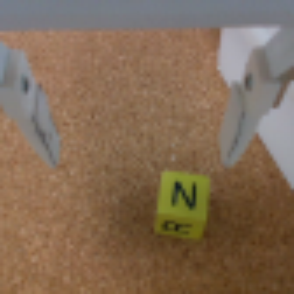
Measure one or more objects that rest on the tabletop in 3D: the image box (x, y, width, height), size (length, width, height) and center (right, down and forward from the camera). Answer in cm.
1. yellow letter cube: [154, 172, 56, 66], [3.8, 3.7, 3.3], [2.7, 4.4, 26.7] cm

